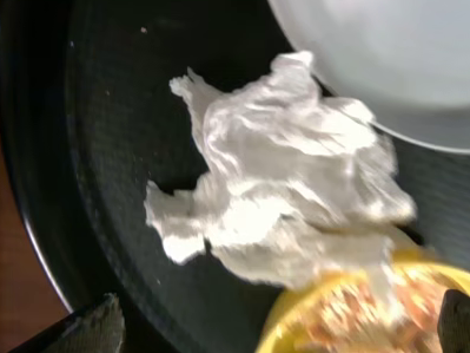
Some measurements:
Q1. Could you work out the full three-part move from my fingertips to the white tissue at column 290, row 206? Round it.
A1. The move is 0 centimetres right, 0 centimetres up and 5 centimetres forward.

